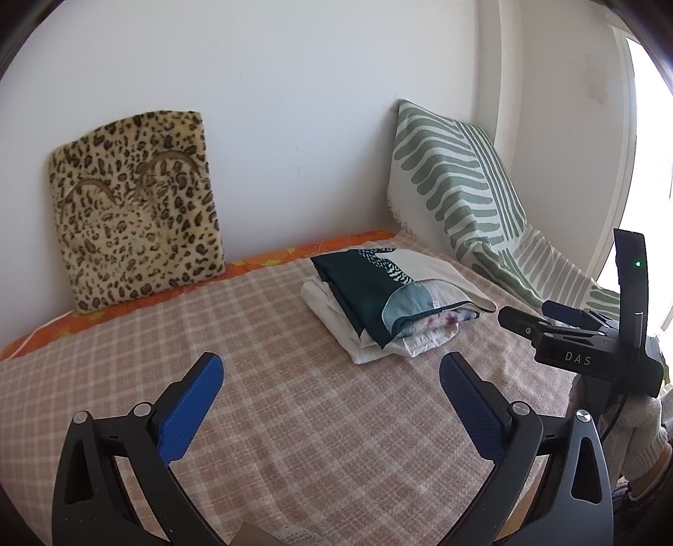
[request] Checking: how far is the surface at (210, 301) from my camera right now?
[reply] 41.7cm
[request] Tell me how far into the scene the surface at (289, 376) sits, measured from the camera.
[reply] 30.7cm
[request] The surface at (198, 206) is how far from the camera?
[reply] 43.0cm
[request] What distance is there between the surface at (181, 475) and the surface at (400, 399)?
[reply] 26.7cm
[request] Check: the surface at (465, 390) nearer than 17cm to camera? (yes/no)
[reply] yes
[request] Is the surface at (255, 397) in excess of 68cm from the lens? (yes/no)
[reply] no
